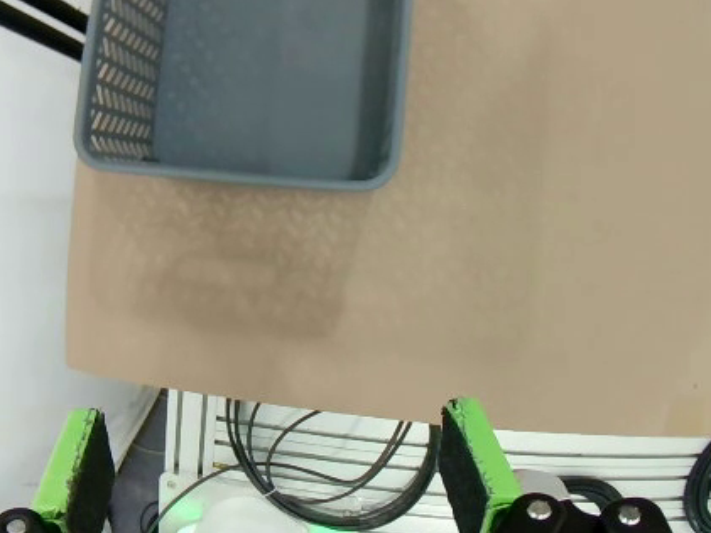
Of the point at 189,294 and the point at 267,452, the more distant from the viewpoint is the point at 267,452.
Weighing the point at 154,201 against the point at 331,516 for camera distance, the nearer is the point at 154,201.
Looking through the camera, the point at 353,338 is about 0.519m away.
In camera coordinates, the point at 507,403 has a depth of 0.520m.
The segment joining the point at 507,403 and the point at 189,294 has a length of 0.295m.
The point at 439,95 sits 0.498m from the camera.
